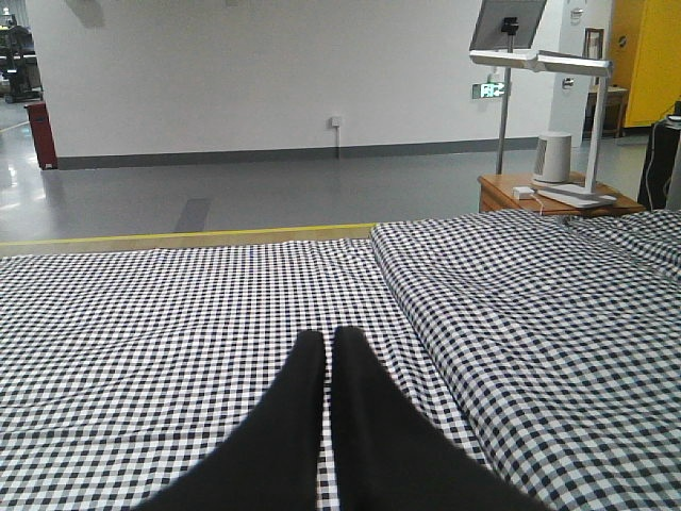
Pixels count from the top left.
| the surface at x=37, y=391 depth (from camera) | 881 millimeters |
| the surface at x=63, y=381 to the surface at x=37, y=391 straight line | 39 millimeters |
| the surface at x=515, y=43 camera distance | 2186 millimeters |
